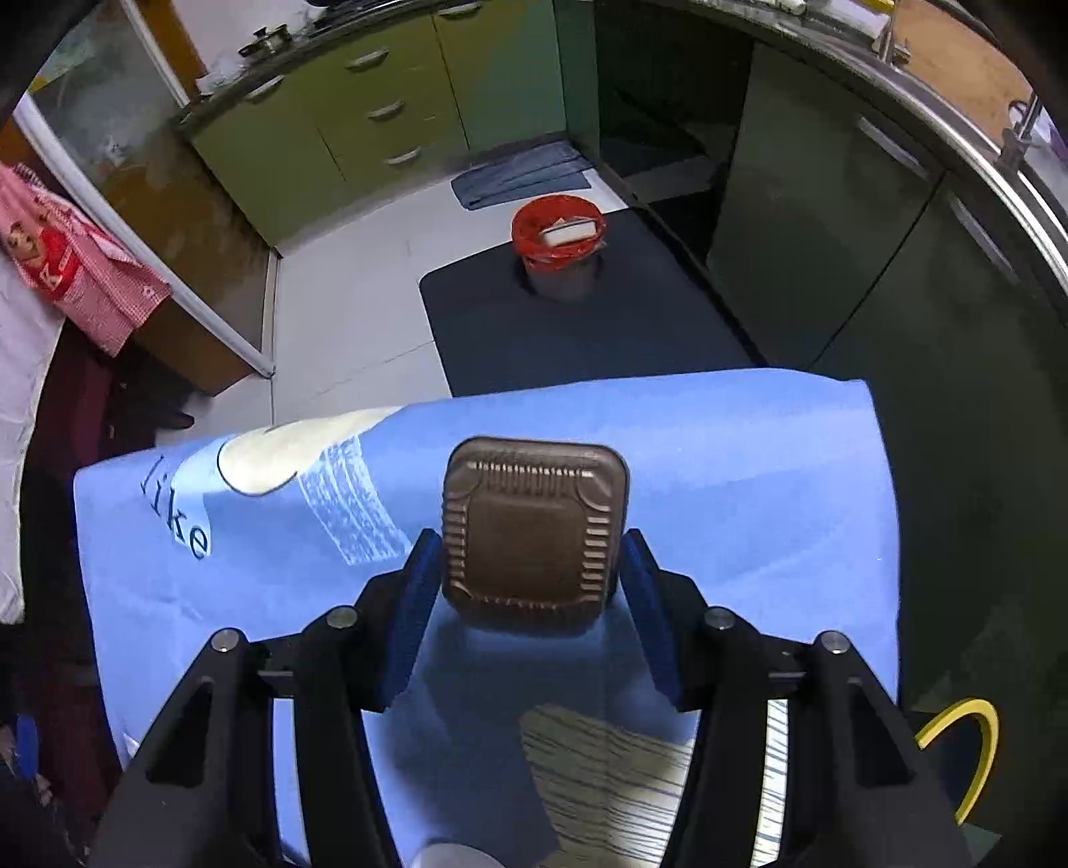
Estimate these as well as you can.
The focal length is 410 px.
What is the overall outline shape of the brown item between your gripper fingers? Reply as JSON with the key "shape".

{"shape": "rounded square"}

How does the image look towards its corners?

The corners are darkened, with black shading at the edges of the view.

Looking at the brown ribbed plastic tray at pixel column 535, row 528, how wide is it? No need to be exact. Reply in plain English.

Maybe 2 inches.

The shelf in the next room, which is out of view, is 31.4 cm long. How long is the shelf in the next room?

31.4 cm

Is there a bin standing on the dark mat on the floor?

Yes, a bin is standing on the dark mat.

